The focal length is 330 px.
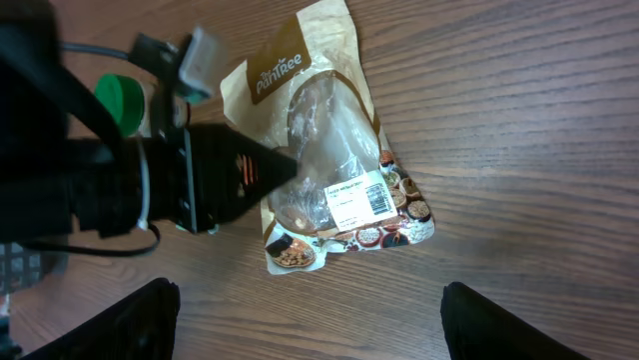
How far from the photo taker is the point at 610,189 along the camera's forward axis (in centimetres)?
20.2

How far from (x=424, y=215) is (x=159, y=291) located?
0.699 feet

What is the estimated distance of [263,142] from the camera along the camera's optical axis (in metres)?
0.298

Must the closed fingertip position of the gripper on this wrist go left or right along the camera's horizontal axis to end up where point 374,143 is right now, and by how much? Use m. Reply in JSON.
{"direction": "right", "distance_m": 0.048}

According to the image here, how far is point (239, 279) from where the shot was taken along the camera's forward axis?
37.0 cm

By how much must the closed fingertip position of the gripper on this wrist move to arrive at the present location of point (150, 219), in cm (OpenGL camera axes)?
(-10.3, 1.0, -10.5)

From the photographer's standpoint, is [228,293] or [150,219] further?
[228,293]

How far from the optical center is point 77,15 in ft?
1.831

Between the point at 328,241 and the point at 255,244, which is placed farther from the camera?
the point at 255,244

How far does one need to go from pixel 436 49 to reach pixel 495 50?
0.042 m

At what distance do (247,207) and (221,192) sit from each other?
29 mm

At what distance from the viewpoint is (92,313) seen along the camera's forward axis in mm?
552

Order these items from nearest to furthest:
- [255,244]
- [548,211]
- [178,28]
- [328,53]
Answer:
[548,211]
[328,53]
[255,244]
[178,28]

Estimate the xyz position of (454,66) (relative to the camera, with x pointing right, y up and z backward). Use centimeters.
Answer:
(10.6, 8.6, -24.8)

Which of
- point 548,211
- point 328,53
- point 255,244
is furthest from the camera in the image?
point 255,244

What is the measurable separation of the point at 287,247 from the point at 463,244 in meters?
0.147

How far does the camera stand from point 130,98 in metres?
0.341

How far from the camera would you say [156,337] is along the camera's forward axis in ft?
0.268

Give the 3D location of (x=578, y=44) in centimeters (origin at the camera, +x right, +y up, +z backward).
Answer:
(17.0, 8.7, -20.9)

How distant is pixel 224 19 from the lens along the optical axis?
373 mm

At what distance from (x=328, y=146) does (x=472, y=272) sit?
0.489 feet

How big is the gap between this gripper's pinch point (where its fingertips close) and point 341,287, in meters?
0.220

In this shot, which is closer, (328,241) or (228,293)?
(328,241)

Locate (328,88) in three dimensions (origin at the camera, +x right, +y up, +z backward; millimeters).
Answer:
(10, 75, -270)

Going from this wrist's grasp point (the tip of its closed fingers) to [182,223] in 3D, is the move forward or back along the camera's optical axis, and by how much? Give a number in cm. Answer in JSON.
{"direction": "forward", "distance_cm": 11.3}

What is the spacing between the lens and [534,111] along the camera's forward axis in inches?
8.72

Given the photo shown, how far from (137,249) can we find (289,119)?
34.4 centimetres
